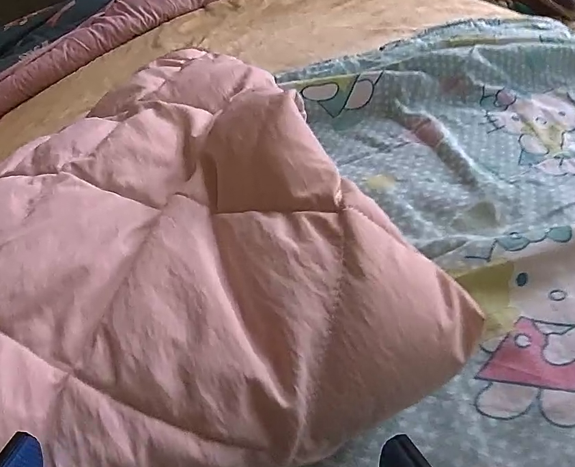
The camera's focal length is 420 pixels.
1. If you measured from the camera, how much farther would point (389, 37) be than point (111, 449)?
13.9 inches
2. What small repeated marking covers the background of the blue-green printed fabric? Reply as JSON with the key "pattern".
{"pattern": "small pale dots"}
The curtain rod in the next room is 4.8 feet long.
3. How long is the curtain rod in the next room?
The curtain rod in the next room is 4.8 feet long.
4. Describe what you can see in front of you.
A puffy, pink quilted item is bunched up on a soft surface. Beside it is a pale blue-green fabric printed with cartoon-like figures, and a tan surface shows behind them. The dark tips of what look like your gripper poke in at the bottom edge.
